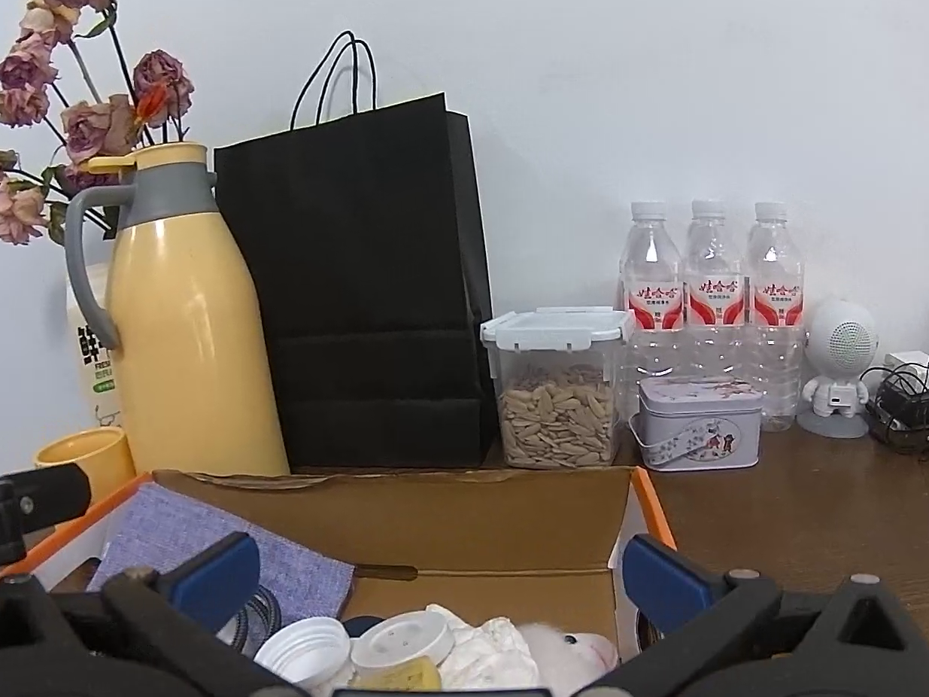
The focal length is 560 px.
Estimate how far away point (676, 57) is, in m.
0.45
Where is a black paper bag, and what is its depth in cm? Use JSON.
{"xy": [352, 217], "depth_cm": 47.7}
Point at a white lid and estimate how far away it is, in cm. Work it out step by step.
Pixel: (548, 329)
Edges: (481, 328), (623, 328)
Span in the image = 623 - 481 = 142 px
Real span ≈ 11.9 cm
Depth = focal length · real span / span in the image = 560 · 11.9 / 142 = 46.9 cm
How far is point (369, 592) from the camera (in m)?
0.33
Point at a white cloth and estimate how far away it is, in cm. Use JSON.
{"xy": [490, 655], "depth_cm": 17.8}
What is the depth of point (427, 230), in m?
0.46
